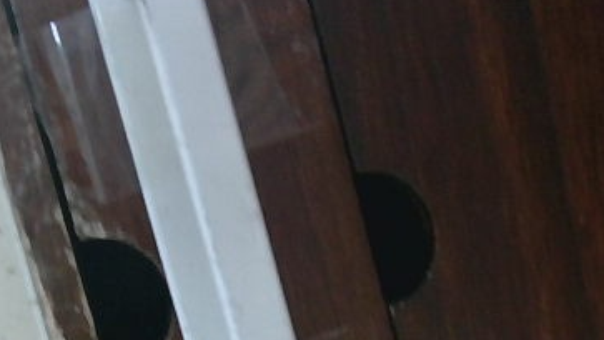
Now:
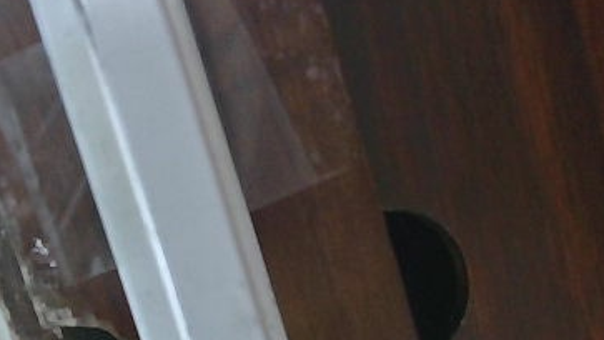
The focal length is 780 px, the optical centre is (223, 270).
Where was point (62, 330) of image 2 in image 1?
[76, 262]
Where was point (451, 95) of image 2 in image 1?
[425, 74]
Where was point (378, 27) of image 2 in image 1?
[365, 11]
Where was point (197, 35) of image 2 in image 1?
[209, 6]
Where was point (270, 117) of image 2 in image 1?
[269, 82]
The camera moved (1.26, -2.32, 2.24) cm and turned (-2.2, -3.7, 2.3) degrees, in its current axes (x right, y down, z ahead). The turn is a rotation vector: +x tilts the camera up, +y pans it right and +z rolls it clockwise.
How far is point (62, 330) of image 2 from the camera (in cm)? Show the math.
Same point in image 1: (76, 262)
Lens distortion: small
With the camera's turn undone = (76, 262) rotated by (2.2, 3.7, -2.3) degrees = (127, 237)
Disparity in y = 237 - 330 = -93 px
Pixels from centre = 237 - 270 = -33 px
Depth = (focal length * move down - pixels from centre * move ahead) / disparity = (780 * (-2.32) - (-33) * 2.24) / (-93) = (-1809.6 - (-73.92)) / (-93) = -1735.68 / (-93) = 18.7 cm
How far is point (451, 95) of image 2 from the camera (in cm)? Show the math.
Same point in image 1: (425, 74)
Lens distortion: small
With the camera's turn undone = (425, 74) rotated by (2.2, 3.7, -2.3) degrees = (473, 29)
Disparity in y = 29 - 95 = -66 px
Pixels from centre = 29 - 270 = -241 px
Depth = (focal length * move down - pixels from centre * move ahead) / disparity = (780 * (-2.32) - (-241) * 2.24) / (-66) = (-1809.6 - (-539.84)) / (-66) = -1269.76 / (-66) = 19.2 cm
